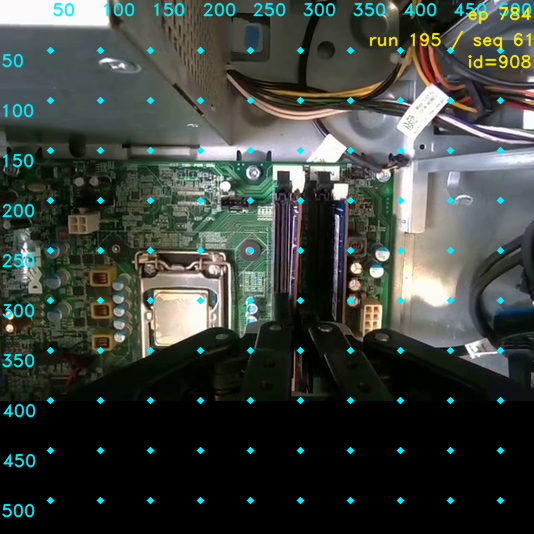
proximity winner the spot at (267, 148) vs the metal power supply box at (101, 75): the metal power supply box at (101, 75)
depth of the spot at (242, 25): 0.184 metres
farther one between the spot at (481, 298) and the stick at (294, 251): the spot at (481, 298)
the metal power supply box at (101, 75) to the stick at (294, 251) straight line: 0.125 metres
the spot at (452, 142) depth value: 0.188 metres
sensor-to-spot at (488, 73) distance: 0.168 metres
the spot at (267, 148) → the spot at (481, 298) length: 0.165 metres
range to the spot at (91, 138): 0.166 metres
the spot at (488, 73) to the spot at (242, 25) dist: 0.133 metres
